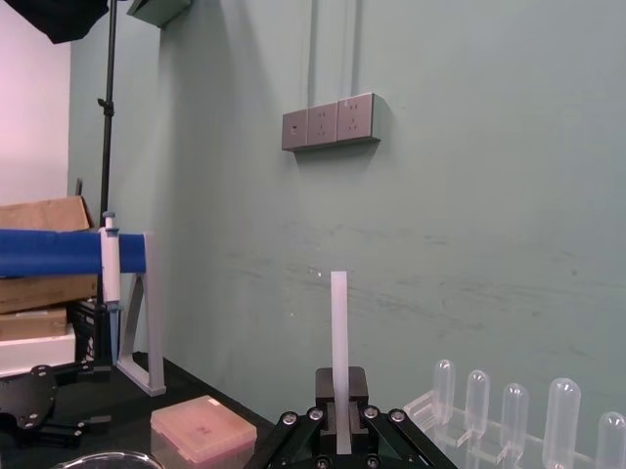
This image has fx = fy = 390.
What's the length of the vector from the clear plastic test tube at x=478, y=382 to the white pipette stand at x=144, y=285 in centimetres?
Roughly 59.8 cm
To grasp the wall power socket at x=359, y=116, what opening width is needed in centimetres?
Roughly 8.6 cm
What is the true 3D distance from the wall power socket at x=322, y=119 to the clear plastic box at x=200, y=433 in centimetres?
Roughly 64.4 cm
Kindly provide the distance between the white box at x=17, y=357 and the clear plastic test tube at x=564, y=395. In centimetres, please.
Roughly 184.1 cm
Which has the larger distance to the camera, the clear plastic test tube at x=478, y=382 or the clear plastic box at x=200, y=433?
The clear plastic box
